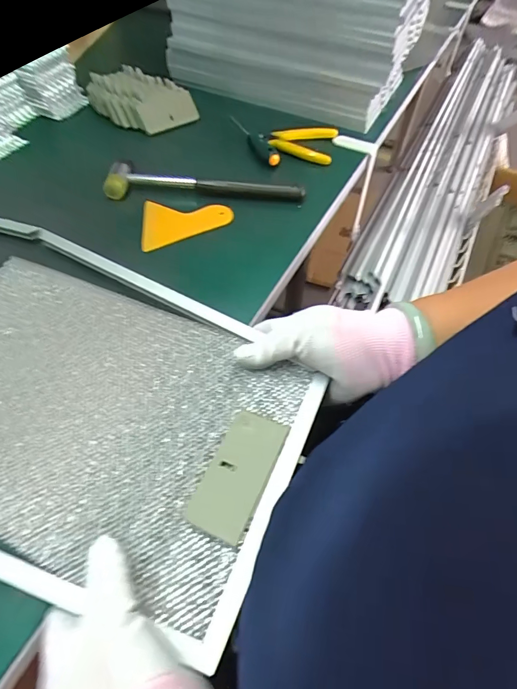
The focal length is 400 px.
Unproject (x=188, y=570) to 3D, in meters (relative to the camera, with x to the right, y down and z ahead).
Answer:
(-0.043, 0.139, 0.245)

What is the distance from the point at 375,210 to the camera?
2.254ft

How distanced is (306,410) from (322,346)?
4.9 centimetres

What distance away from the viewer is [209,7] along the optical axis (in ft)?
1.933

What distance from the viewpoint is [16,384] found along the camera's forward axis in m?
0.326

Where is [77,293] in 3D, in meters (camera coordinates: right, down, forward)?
(-0.169, -0.048, 0.373)

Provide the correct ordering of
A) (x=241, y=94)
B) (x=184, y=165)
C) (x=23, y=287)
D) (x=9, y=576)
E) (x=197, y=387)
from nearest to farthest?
(x=9, y=576) → (x=197, y=387) → (x=23, y=287) → (x=184, y=165) → (x=241, y=94)

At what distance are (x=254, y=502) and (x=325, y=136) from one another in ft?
1.625

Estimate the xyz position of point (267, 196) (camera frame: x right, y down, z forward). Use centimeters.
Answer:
(1.1, -17.9, 48.1)

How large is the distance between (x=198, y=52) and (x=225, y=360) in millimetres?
583

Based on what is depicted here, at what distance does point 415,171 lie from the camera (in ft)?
2.536

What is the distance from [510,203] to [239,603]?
96.8 cm

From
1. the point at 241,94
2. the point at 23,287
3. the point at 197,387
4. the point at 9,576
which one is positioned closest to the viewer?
the point at 9,576

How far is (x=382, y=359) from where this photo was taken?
290 mm

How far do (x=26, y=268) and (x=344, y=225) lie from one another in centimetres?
132.0

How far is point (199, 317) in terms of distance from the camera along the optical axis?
1.144ft

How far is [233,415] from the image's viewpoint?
0.300 m

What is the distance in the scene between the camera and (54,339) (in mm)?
351

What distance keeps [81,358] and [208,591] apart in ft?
0.685

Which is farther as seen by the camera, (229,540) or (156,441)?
(156,441)

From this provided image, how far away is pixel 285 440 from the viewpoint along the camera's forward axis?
284mm

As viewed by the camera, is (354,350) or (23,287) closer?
(354,350)

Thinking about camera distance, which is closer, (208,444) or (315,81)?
(208,444)
